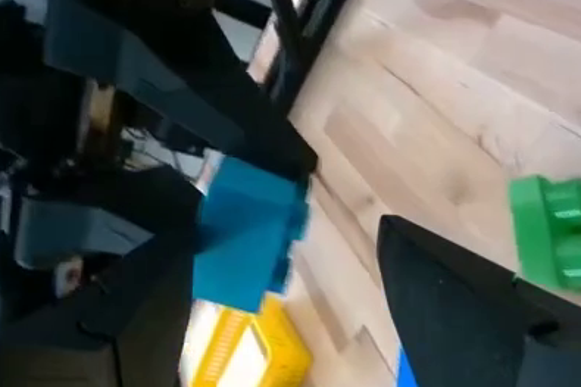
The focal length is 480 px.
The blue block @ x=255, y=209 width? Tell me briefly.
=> I'd put it at 2.2 centimeters.
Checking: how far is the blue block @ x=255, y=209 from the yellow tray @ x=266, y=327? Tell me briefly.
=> The distance is about 39.4 centimeters.
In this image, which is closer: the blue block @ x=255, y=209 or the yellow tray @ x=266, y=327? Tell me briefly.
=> It's the blue block.
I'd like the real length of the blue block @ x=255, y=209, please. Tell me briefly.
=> It's 3.3 centimeters long.
